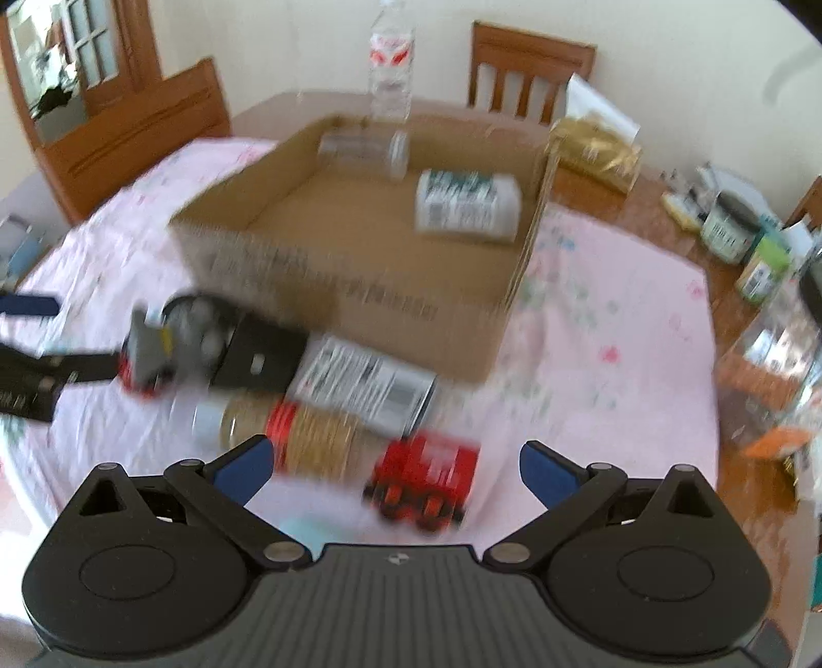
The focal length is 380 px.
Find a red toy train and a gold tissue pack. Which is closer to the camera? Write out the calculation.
Red toy train: at (421, 481), depth ≈ 18.6 cm
Gold tissue pack: at (589, 149), depth ≈ 41.7 cm
Comparison: 18.6 < 41.7
Closer: red toy train
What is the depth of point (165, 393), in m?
0.244
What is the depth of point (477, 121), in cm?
54.5
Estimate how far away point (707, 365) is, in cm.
26.1
